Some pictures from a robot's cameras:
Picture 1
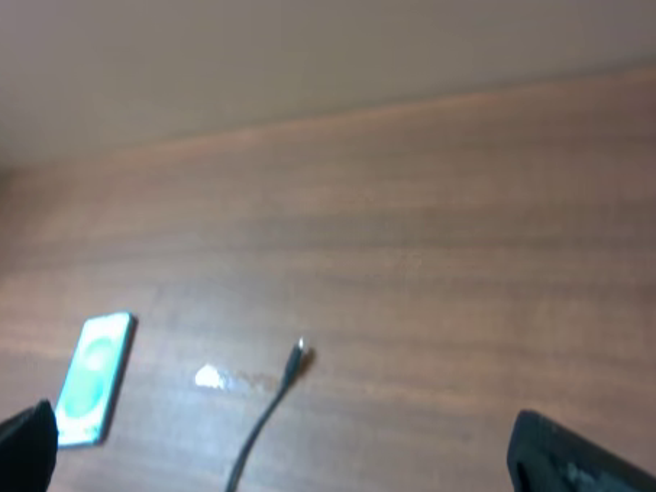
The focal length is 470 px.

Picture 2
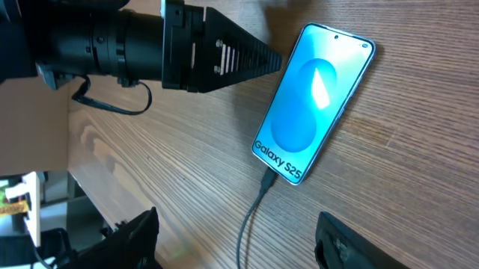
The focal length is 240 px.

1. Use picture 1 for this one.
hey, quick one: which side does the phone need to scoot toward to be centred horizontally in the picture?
right
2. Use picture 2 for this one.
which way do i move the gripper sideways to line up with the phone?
right
